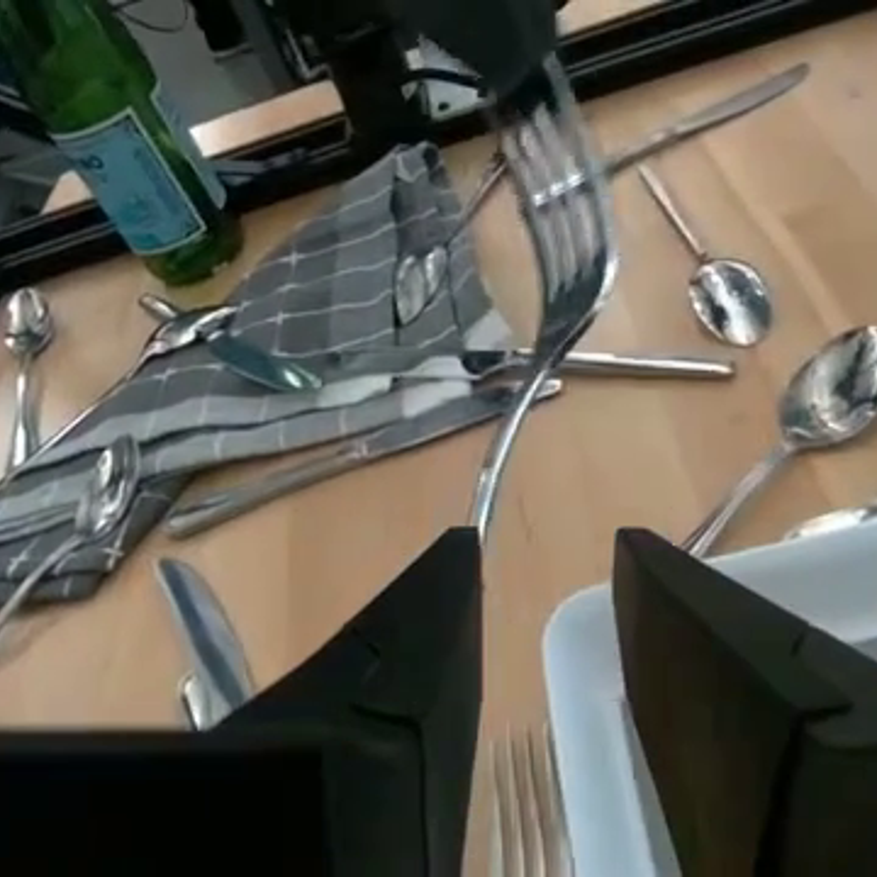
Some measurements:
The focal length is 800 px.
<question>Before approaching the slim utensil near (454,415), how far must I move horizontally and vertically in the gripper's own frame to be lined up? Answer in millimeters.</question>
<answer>Aligning the claw with the slim utensil near (454,415) in the tool frame takes 21 mm left and 76 mm down.</answer>
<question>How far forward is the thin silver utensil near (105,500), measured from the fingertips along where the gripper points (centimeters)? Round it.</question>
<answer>28 cm forward.</answer>
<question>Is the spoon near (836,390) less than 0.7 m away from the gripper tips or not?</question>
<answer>Yes.</answer>
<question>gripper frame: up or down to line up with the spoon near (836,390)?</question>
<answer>To aim directly at the spoon near (836,390), the end effector must shift, in its own frame, down.</answer>
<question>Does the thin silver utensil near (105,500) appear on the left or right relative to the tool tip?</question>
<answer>The answer is left.</answer>
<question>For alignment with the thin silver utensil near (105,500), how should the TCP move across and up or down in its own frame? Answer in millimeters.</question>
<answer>The gripper should go 205 mm left and 122 mm down.</answer>
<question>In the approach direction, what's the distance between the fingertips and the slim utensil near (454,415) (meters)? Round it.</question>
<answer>Roughly 0.29 m.</answer>
